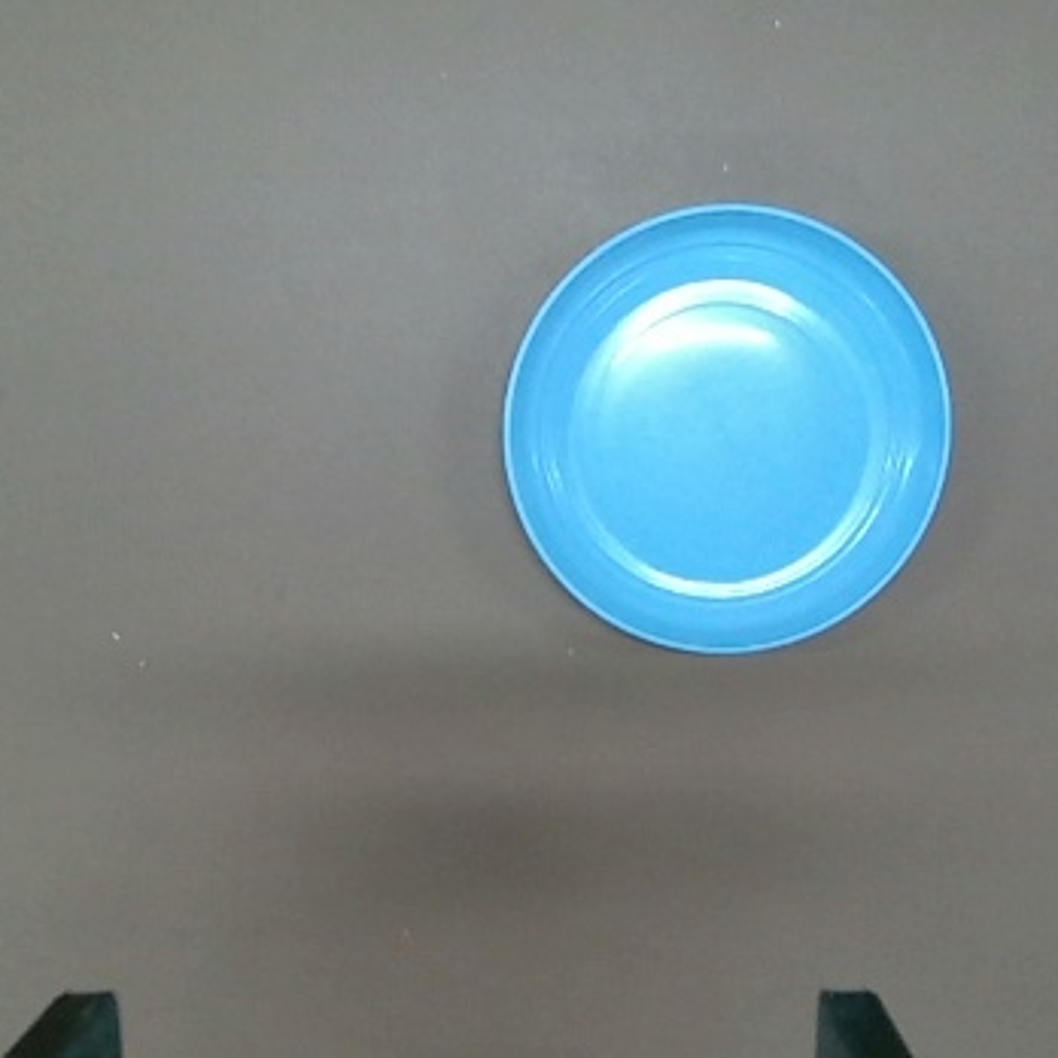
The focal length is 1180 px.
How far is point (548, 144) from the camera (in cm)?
52.7
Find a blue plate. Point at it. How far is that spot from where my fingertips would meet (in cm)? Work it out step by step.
Where the fingertips would meet: pixel (473, 1018), depth ≈ 16.4 cm
Blue plate: pixel (731, 393), depth ≈ 53.3 cm
Forward = object depth - fingertip depth = 53.3 - 16.4 = 36.9 cm
Right of the fingertips ≈ 9.3 cm
Down from the fingertips ≈ -14.3 cm
Total distance = √(forward² + right² + down²) = √(36.9² + 9.3² + (-14.3)²) = 40.7 cm
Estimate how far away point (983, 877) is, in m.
0.570
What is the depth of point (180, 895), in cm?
57.7
